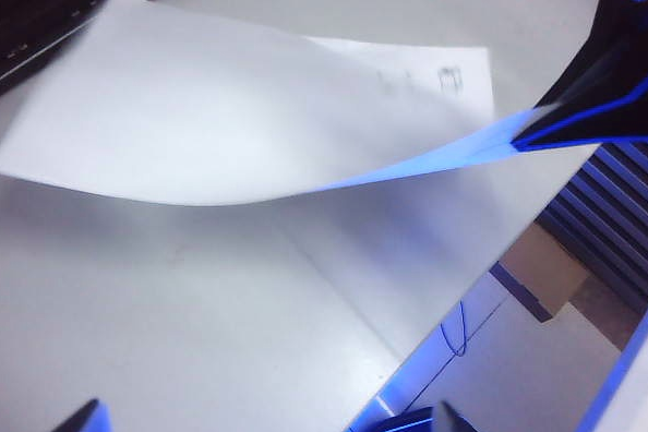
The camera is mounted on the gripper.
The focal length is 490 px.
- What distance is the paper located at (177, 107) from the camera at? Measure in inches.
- 14.5 in
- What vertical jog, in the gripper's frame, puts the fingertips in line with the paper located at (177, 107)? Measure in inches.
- 1.3 in down
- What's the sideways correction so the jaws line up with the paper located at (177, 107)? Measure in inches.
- 3.8 in left
